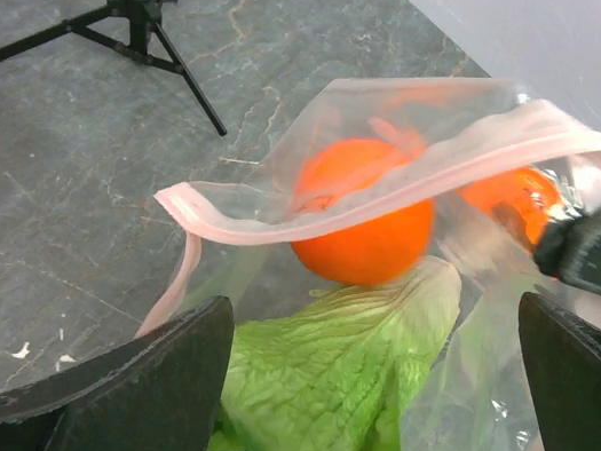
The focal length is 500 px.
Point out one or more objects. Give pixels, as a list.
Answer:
- orange (369, 250)
- green cabbage (346, 381)

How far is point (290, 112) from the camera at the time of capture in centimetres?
50.6

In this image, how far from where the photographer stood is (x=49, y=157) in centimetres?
41.4

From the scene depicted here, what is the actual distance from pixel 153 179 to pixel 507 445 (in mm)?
360

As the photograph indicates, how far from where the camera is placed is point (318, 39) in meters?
0.582

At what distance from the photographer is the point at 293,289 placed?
40.1 centimetres

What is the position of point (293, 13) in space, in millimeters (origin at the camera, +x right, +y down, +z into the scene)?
(-5, -248, 595)

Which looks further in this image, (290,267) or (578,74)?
(578,74)

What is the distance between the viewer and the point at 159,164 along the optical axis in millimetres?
435

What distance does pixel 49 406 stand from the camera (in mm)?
77

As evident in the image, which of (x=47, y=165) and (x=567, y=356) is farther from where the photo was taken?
(x=47, y=165)

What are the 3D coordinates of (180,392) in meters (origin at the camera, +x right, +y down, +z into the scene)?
(-0.026, 0.037, 0.114)

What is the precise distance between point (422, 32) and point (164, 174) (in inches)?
16.30

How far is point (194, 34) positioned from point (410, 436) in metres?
0.433

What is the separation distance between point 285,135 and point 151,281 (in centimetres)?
18.4

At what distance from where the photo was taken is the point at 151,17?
43.2cm

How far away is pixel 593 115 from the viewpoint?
594mm

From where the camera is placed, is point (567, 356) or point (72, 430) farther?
point (567, 356)
